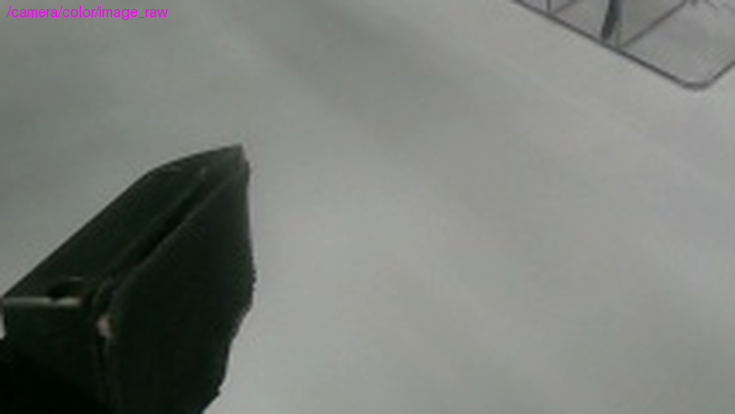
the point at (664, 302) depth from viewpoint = 0.230 meters.
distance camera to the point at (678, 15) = 0.271 meters.
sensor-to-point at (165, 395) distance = 0.077 meters.
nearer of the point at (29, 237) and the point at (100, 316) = The point at (100, 316).
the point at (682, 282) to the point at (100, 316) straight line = 0.209 meters.
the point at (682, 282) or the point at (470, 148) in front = The point at (682, 282).
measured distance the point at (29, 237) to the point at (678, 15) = 0.271 meters.
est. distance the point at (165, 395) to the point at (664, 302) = 0.191 meters.
